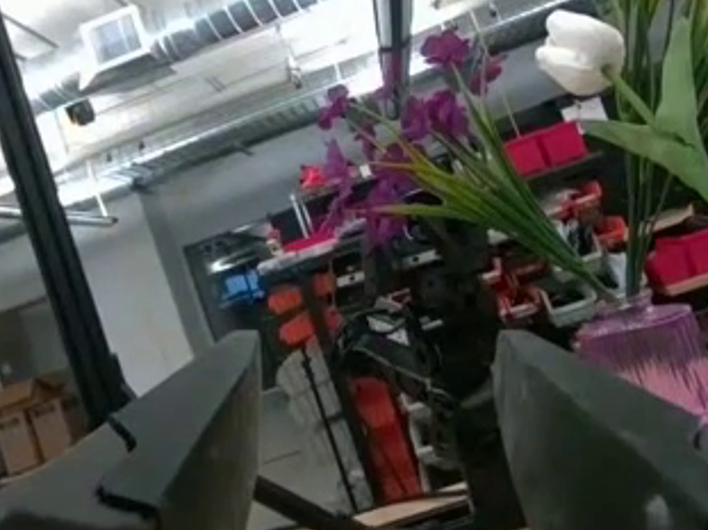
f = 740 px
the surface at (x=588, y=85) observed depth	37.1 cm
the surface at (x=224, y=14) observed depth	391.2 cm
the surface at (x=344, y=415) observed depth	273.0 cm
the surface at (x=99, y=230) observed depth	519.6 cm
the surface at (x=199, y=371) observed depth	8.9 cm
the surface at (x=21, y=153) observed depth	76.1 cm
